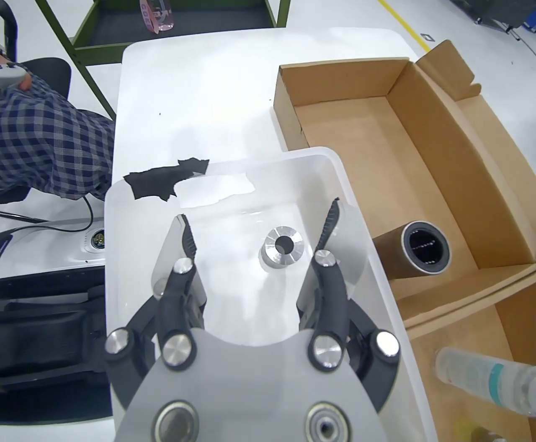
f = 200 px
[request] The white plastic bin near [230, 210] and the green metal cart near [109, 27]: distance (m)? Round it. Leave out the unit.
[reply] 0.91
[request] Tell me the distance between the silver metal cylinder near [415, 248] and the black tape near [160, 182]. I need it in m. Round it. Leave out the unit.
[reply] 0.25
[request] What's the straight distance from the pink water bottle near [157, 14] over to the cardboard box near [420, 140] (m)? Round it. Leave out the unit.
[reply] 0.88
